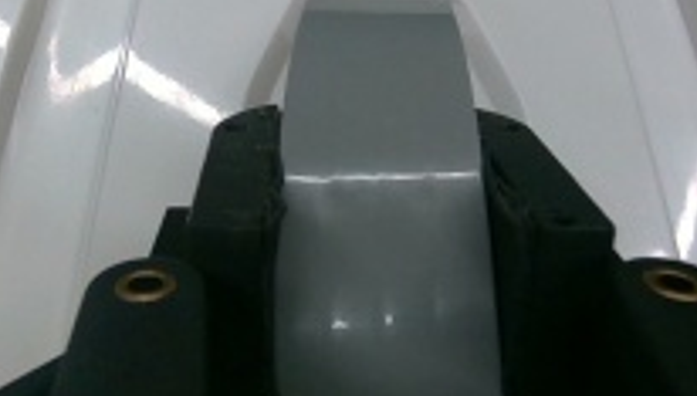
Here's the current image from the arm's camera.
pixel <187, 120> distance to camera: 17.3 cm
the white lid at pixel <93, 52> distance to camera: 17.6 cm
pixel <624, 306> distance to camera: 7.2 cm
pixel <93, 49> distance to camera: 17.6 cm
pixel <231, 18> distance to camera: 18.6 cm
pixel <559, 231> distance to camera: 7.6 cm
